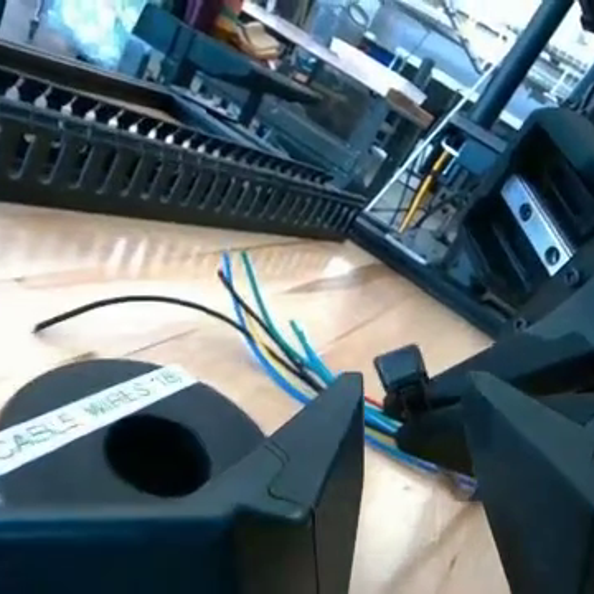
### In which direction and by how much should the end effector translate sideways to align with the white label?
77 millimetres to the left

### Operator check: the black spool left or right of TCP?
left

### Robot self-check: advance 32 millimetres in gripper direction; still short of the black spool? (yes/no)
no

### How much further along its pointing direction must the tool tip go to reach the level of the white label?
10 millimetres

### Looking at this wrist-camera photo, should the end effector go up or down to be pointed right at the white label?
down

